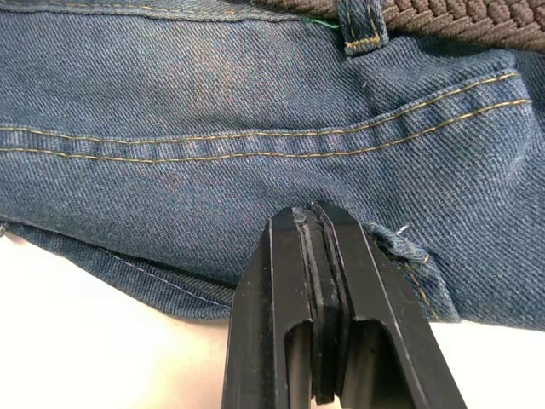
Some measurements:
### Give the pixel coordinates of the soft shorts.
(213, 110)

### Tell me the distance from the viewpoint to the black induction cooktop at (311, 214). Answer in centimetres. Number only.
black induction cooktop not found

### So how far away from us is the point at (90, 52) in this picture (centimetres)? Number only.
11.3

